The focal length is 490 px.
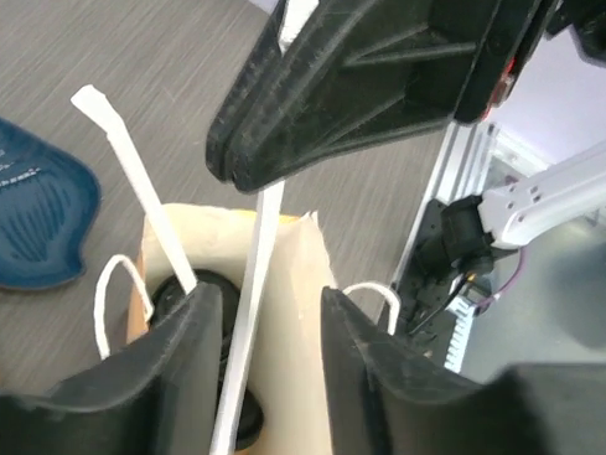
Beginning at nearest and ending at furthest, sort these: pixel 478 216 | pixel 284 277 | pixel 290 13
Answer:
pixel 290 13, pixel 284 277, pixel 478 216

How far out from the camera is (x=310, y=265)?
0.346 meters

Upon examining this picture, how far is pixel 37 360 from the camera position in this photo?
18.72 inches

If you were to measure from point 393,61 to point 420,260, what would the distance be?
0.567 metres

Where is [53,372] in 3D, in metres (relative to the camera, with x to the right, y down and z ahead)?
(-0.253, 0.147, 0.477)

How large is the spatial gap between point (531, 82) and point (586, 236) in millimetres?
276

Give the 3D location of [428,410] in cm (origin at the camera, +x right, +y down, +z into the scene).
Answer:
(1.2, 1.8, 4.7)

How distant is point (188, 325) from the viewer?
4.11 inches

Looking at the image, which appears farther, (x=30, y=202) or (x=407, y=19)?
(x=30, y=202)

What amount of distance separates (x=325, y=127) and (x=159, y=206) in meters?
0.194

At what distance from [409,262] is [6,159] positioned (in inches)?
20.28

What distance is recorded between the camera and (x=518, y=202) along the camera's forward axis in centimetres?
53.0

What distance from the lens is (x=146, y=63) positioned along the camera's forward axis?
65.8 cm

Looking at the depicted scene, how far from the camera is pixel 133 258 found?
21.63 inches

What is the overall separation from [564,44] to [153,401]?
0.795 metres

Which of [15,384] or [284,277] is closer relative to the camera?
[284,277]

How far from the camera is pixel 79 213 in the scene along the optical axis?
0.525m

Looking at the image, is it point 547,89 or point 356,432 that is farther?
point 547,89

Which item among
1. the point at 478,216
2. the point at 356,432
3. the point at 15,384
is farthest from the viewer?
the point at 478,216

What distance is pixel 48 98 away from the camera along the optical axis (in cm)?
58.8

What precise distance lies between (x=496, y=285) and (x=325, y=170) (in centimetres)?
30.2

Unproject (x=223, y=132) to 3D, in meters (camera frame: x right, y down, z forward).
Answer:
(-0.018, -0.022, 0.109)

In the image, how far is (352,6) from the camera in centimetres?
10.9
